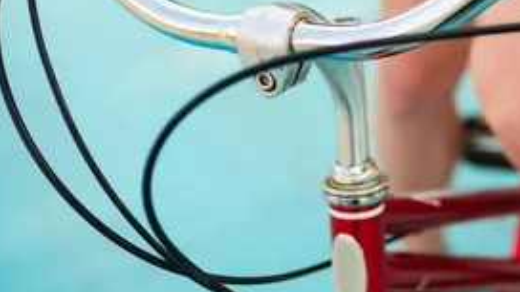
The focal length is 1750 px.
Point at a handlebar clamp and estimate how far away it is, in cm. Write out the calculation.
Pixel: (272, 42)
Opposite edges: (272, 96), (274, 2)
Apparent size = sqrt((274 - 272)^2 + (96 - 2)^2) = 94 px
Actual size: about 5.7 cm
Distance = focal length * actual size / apparent size = 1750 * 5.7 / 94 = 106.1 cm
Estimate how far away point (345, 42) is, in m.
1.04
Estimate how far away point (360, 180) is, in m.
1.18
